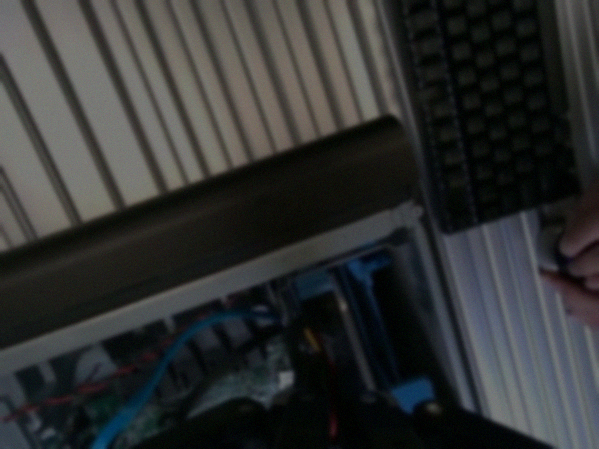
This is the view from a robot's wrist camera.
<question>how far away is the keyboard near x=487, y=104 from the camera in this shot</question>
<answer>about 0.294 m</answer>
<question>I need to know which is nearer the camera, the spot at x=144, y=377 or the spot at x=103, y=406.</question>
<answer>the spot at x=144, y=377</answer>
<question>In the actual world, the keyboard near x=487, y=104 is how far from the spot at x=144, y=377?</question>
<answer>about 0.326 m</answer>
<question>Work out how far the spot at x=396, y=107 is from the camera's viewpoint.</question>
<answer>about 0.323 m</answer>
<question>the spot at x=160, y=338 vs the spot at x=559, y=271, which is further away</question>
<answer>the spot at x=559, y=271</answer>
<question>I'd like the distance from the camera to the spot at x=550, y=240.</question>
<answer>about 0.346 m</answer>
